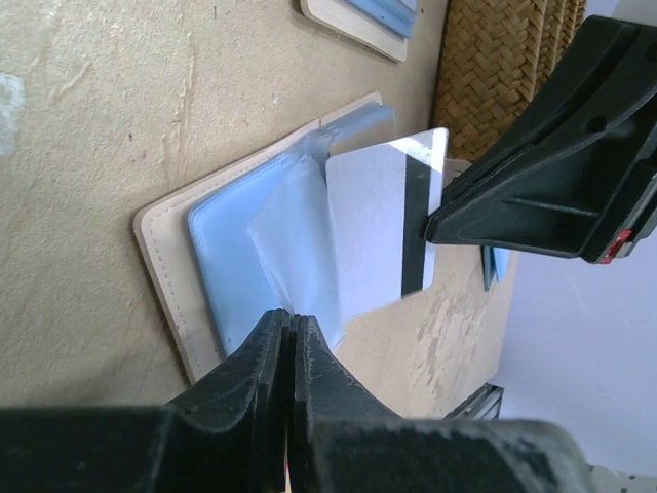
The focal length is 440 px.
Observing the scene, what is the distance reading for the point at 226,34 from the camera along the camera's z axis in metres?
0.14

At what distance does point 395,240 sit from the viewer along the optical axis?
7.95 inches

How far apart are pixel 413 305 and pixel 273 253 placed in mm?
194

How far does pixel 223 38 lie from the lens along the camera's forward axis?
0.14 m

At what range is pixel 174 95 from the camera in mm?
131

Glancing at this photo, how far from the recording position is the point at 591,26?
203 millimetres

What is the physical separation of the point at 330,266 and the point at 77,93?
12.0 centimetres

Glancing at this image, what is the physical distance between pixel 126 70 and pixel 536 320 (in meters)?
0.79

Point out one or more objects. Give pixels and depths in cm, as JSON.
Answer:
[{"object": "card holder", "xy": [228, 257], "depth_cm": 15.3}]

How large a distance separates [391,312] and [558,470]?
10.94 inches

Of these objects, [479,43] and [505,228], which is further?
[479,43]

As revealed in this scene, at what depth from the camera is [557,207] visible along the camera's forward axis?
209 millimetres

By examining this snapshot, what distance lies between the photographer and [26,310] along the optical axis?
104 mm

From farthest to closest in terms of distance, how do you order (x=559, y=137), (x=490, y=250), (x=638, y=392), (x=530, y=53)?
(x=638, y=392)
(x=490, y=250)
(x=530, y=53)
(x=559, y=137)

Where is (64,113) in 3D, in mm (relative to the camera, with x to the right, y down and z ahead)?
(-64, -32, 105)

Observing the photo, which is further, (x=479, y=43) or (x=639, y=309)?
(x=639, y=309)

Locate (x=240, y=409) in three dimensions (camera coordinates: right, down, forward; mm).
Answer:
(-14, 26, 70)

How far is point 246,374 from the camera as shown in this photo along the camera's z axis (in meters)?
0.09
